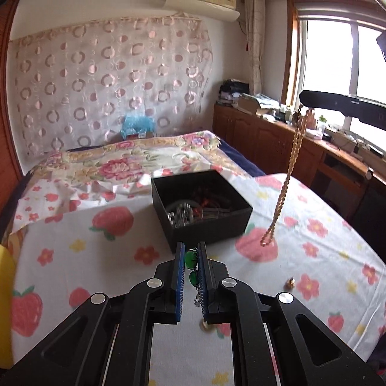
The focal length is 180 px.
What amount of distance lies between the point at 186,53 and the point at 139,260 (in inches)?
85.78

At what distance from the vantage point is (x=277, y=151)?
1.484 meters

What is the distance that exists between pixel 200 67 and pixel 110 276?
224.3 cm

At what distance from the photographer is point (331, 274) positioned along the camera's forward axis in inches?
8.72

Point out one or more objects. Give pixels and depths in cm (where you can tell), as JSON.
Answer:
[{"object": "white bedsheet", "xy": [102, 267], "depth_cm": 21.9}, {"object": "black box", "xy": [201, 204], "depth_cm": 31.2}, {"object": "gold chain", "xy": [284, 184]}]

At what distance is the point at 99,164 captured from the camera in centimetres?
106.1

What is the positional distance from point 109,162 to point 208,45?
180.5 centimetres

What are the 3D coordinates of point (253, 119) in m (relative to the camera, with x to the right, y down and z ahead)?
(0.602, -0.730, 1.650)

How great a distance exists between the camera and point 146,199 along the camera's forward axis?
354mm

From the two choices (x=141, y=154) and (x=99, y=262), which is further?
(x=141, y=154)

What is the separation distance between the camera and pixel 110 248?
25.0cm

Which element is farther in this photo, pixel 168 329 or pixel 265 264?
pixel 265 264

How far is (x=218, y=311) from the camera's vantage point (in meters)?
0.063

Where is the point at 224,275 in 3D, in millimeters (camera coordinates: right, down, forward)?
(16, 42, 86)

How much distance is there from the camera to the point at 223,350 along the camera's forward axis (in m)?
0.142

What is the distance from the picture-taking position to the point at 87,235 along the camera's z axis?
261 millimetres

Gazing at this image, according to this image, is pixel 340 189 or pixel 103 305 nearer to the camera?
pixel 103 305

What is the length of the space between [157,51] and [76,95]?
3.187 feet
